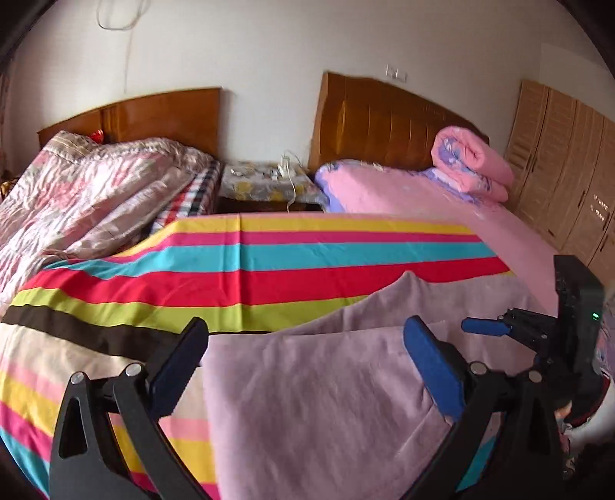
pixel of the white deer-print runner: Not in frame
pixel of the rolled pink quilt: (472, 162)
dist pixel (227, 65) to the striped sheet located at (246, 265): 1.355 m
